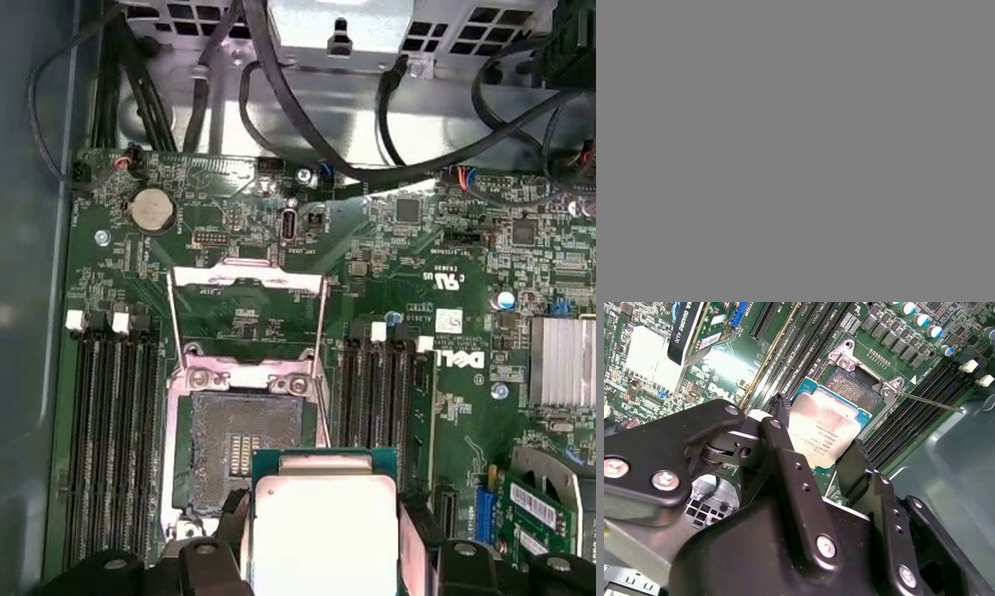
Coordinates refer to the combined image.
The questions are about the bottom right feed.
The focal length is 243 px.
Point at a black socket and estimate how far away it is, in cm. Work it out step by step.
Position in the image: (857, 382)
Endpoints: (830, 375), (879, 406)
Size in pixels = sqrt((879 - 830)^2 + (406 - 375)^2) = 58 px
Physical size ≈ 5.5 cm
Distance from the camera = focal length * physical size / size in pixels = 243 * 5.5 / 58 = 23.0 cm
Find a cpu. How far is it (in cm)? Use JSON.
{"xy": [827, 427], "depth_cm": 14.7}
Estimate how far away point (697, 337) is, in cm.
13.7
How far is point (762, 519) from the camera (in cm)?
6.9
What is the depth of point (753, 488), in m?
0.101
